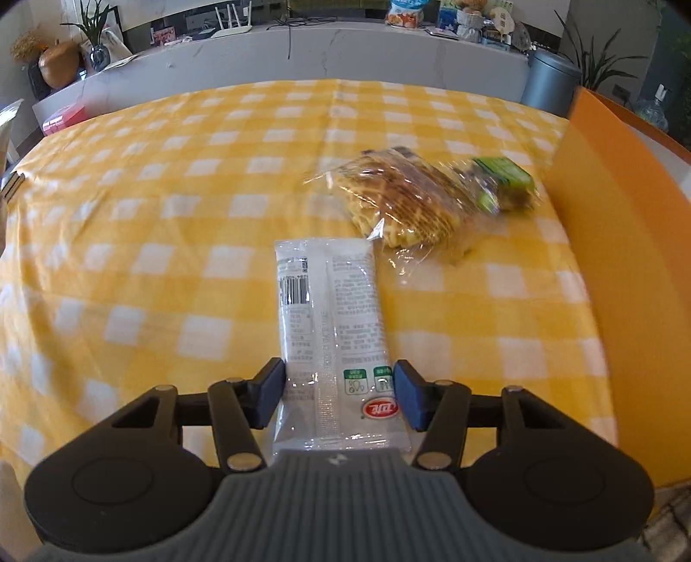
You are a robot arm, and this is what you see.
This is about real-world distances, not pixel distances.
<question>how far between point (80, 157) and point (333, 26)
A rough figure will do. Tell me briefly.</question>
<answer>Around 1.33 m, point to point.</answer>
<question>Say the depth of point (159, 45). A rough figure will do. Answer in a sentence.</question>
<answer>I'd say 1.22 m.</answer>
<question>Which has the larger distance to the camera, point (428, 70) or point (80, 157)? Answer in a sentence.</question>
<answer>Point (428, 70) is the more distant one.</answer>
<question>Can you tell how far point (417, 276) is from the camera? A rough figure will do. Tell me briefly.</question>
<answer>0.20 m, roughly.</answer>
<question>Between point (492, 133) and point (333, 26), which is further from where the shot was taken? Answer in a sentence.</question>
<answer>That's point (333, 26).</answer>
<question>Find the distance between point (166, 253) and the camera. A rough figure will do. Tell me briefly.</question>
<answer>Close to 0.21 m.</answer>
